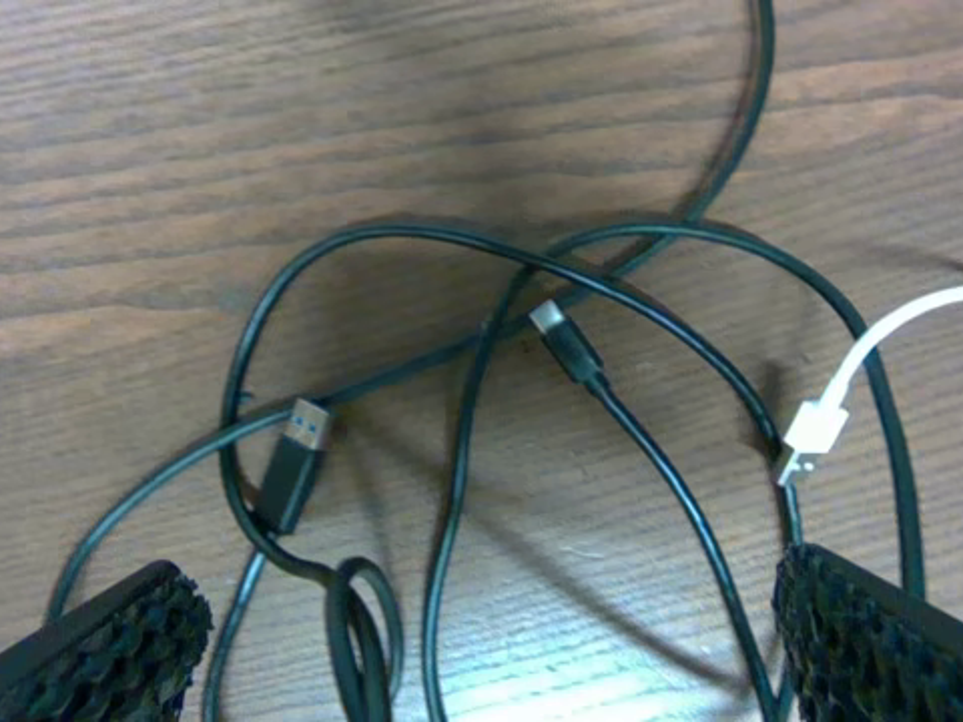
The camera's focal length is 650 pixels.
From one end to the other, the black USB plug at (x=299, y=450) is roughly 3.9 centimeters.
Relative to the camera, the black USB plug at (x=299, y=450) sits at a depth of 19.0 centimeters.
